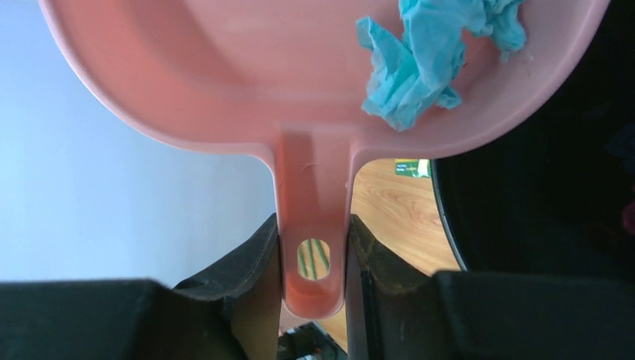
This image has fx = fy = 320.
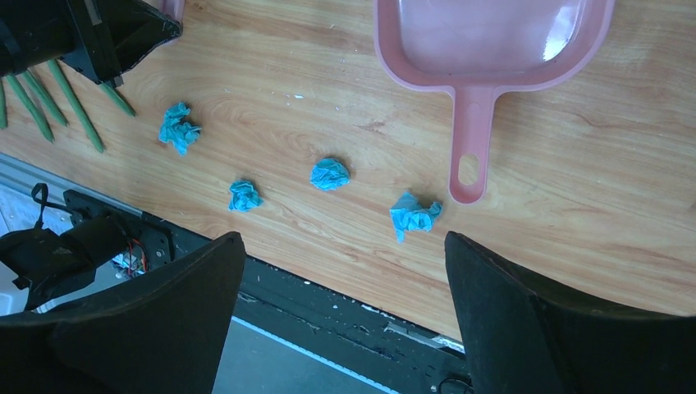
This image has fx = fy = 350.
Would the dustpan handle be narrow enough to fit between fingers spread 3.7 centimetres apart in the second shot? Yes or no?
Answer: Yes.
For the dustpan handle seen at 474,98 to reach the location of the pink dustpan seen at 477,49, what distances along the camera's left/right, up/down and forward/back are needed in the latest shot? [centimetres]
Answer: 0.7 centimetres right, 3.9 centimetres up, 1.4 centimetres forward.
